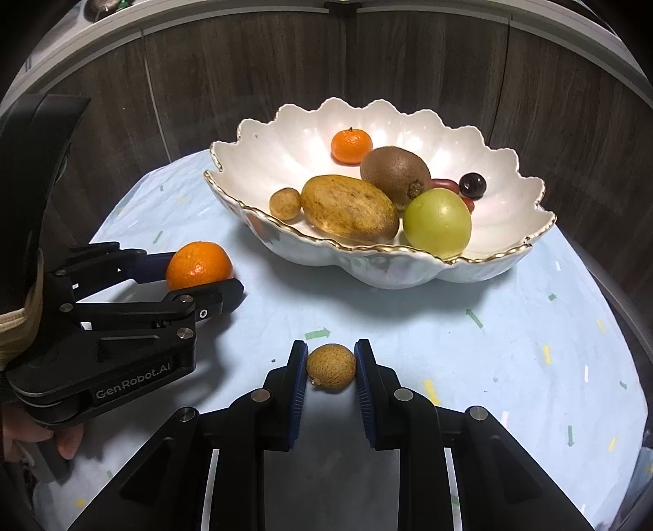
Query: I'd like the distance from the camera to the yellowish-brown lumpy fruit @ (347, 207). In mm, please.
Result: approx. 159 millimeters
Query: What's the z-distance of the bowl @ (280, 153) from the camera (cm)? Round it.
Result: approx. 24 centimeters
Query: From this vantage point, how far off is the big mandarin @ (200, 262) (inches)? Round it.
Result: approx. 5 inches
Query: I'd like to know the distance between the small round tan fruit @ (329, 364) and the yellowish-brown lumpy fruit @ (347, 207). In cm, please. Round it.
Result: approx. 10 centimeters
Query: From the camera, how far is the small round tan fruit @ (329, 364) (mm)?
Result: approx. 108 millimeters
